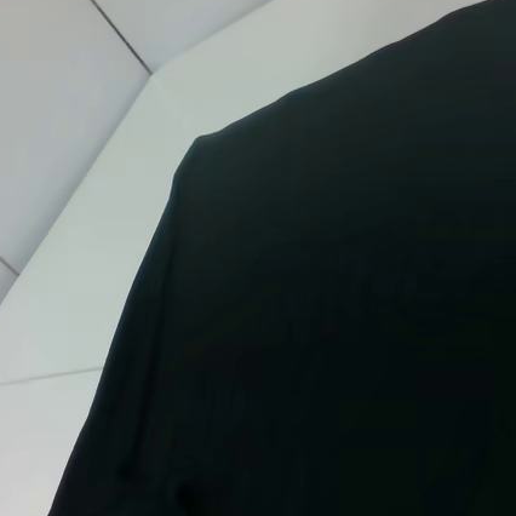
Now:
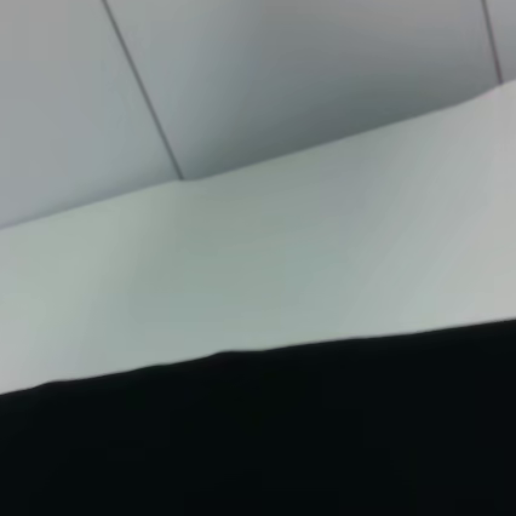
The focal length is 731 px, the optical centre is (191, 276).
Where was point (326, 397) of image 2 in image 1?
out of view
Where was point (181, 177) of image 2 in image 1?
out of view
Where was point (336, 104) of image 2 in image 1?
out of view
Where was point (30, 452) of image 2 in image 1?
[293, 219]
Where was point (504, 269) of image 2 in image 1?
out of view
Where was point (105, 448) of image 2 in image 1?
[373, 199]
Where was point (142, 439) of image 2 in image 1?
[411, 183]
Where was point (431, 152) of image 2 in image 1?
out of view
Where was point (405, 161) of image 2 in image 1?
out of view
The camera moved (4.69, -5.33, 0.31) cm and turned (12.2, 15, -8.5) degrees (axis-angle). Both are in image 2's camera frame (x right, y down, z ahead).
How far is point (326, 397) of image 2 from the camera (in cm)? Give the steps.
Same point in image 1: out of view, so can't triangulate
Depth by eye ≈ 45.7 cm
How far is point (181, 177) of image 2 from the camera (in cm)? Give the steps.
Same point in image 1: out of view, so can't triangulate
Depth by eye ≈ 91.2 cm
